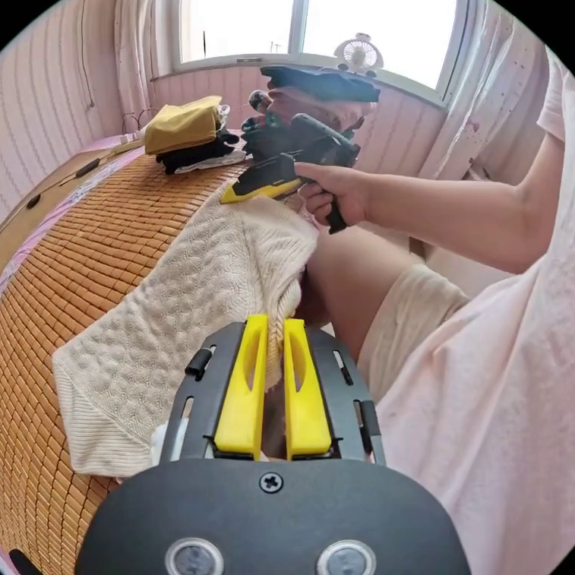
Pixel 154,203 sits 55cm from the camera.
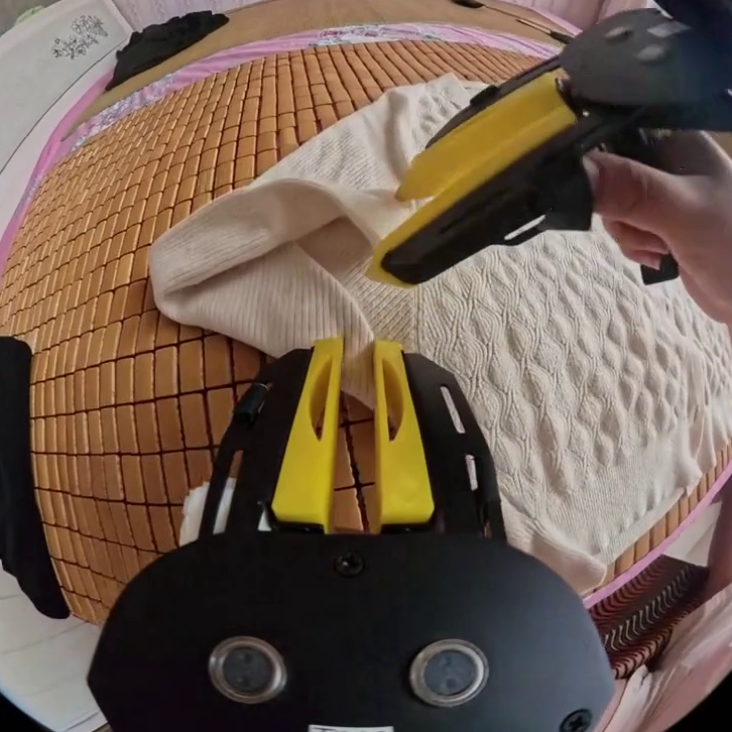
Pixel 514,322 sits 19cm from the camera.
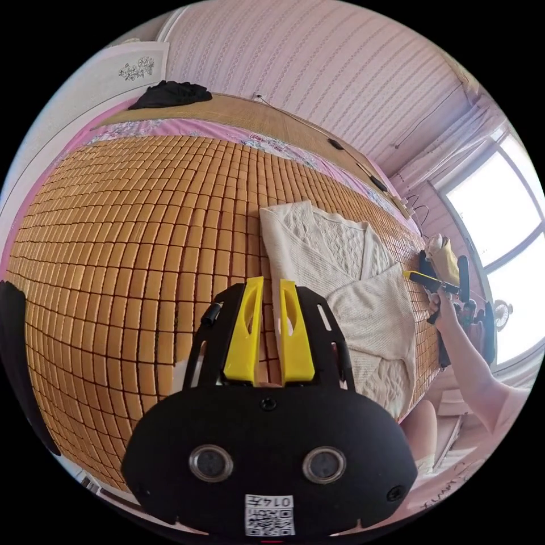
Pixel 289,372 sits 6cm from the camera.
